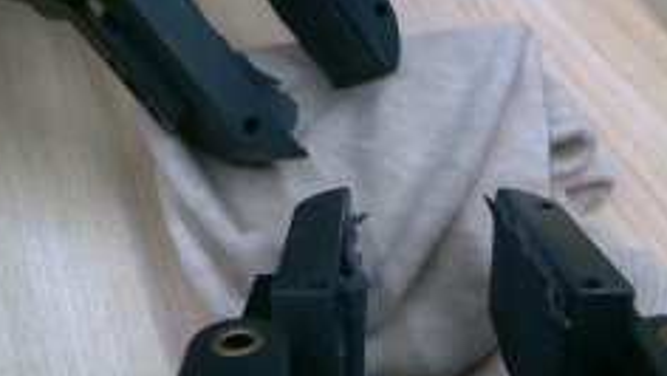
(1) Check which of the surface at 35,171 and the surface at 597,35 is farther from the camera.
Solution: surface at 597,35
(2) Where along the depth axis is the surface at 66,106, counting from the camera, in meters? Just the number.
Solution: 0.144
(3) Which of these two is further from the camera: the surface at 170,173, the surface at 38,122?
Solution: surface at 38,122
